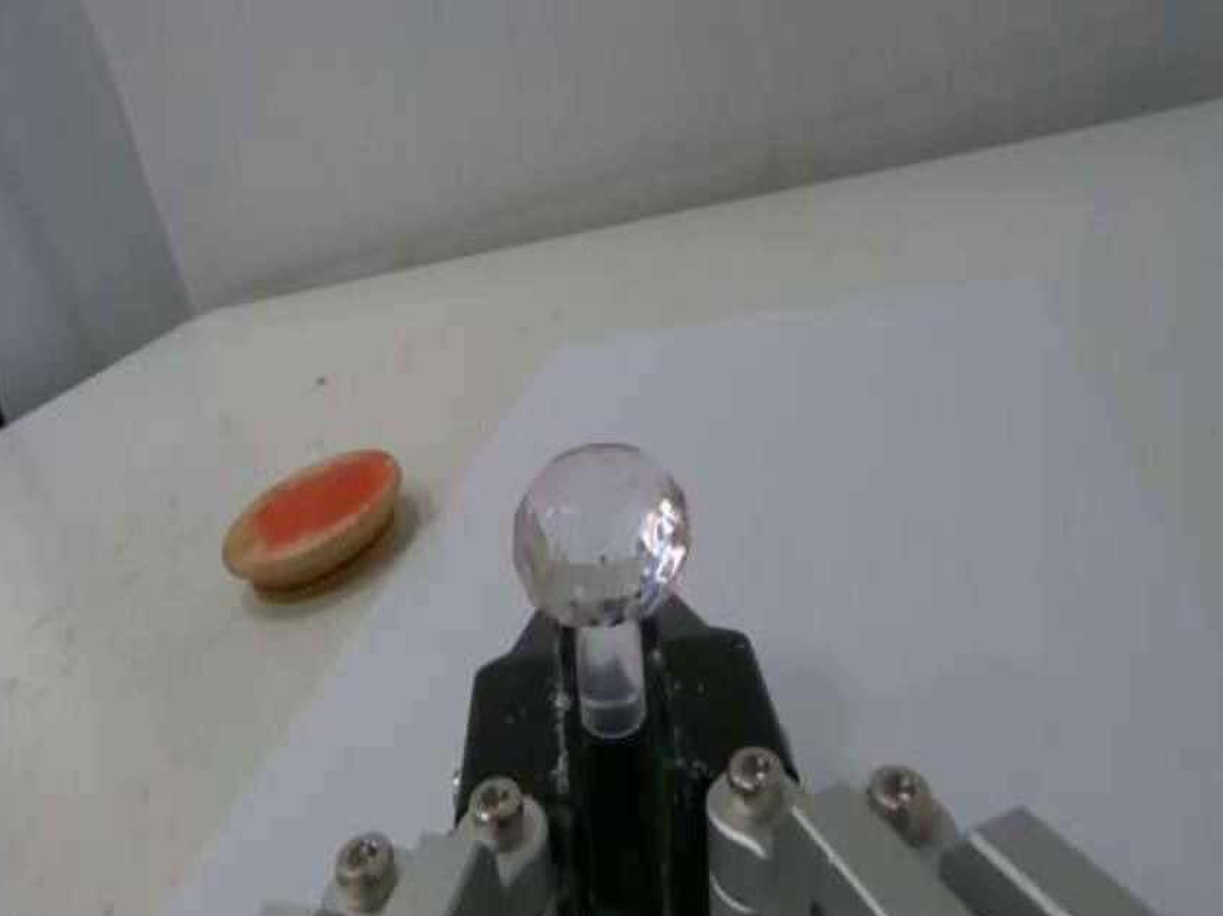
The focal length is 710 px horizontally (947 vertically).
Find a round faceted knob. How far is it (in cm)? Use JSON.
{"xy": [600, 519], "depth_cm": 10.6}
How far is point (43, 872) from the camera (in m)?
0.184
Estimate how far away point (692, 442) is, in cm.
25.7
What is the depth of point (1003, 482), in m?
0.199
